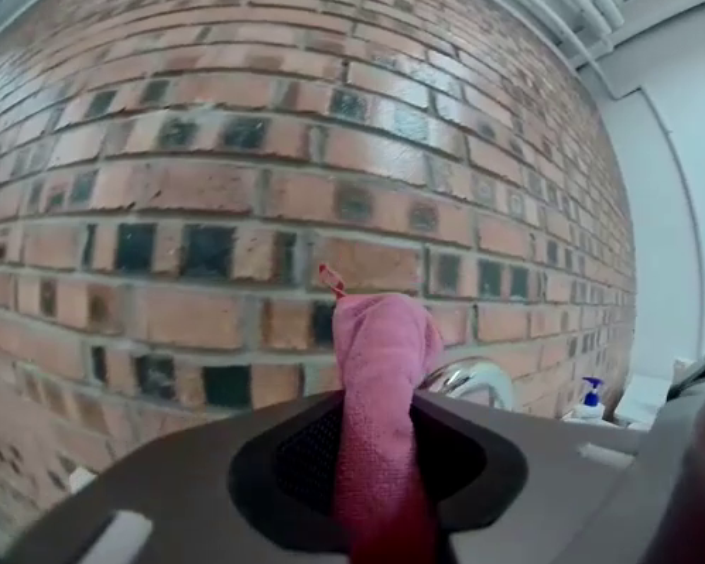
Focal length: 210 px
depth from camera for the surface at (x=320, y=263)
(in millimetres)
About 193 millimetres

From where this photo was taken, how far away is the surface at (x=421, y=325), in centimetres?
About 11.0 centimetres

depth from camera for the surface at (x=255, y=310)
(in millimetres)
About 179 millimetres

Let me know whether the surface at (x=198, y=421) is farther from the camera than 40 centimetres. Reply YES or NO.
NO

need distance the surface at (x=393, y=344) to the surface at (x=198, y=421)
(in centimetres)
About 21.0 centimetres

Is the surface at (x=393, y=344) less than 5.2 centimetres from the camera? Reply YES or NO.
NO

